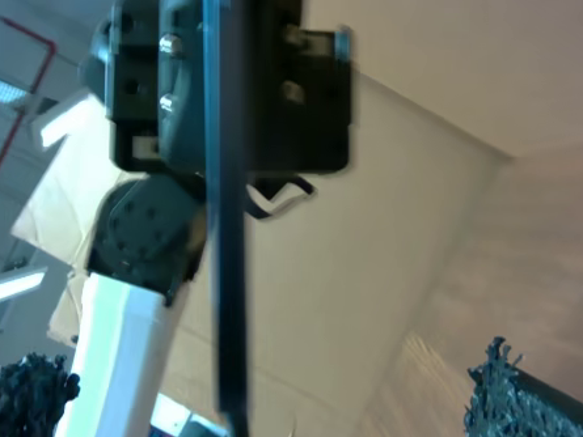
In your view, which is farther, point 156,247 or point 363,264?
point 363,264

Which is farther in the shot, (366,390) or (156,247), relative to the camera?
(366,390)

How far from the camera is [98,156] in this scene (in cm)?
80.1

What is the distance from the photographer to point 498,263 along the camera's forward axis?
681 mm

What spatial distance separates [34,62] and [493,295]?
3.30 m

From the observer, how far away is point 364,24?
0.62 m

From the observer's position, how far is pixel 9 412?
0.07m

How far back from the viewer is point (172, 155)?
0.15m

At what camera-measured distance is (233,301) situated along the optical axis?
89mm

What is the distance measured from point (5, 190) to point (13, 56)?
96.2 centimetres

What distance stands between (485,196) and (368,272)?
0.28 m

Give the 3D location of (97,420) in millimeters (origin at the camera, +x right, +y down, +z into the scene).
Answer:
(-124, 129, 262)

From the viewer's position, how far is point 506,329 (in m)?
0.58

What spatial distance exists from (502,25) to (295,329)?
608 millimetres

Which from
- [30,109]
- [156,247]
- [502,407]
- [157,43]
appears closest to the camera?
[502,407]

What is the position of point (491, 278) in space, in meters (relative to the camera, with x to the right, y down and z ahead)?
(0.313, 0.094, 0.676)

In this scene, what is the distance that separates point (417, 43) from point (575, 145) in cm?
27.6

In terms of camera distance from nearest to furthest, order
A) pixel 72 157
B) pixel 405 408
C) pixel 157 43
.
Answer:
pixel 157 43 < pixel 405 408 < pixel 72 157

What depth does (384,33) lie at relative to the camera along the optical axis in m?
0.61

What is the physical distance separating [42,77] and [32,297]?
184.7cm

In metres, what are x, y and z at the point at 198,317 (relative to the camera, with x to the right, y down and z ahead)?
(-0.182, 0.193, 0.820)

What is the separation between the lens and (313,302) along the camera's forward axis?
32.97 inches

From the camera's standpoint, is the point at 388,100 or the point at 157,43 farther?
the point at 388,100
